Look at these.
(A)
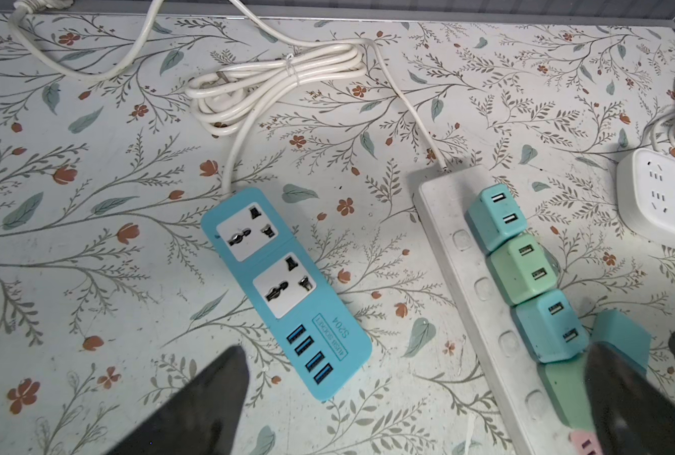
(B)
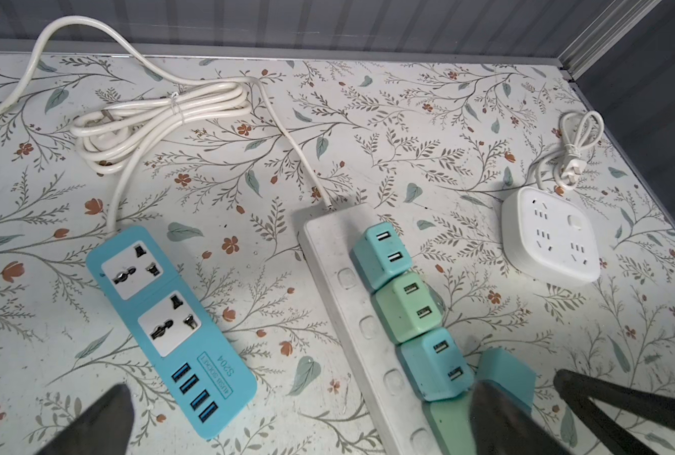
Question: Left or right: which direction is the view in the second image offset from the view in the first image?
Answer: Right.

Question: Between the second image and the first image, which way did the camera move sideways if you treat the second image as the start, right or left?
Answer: Left.

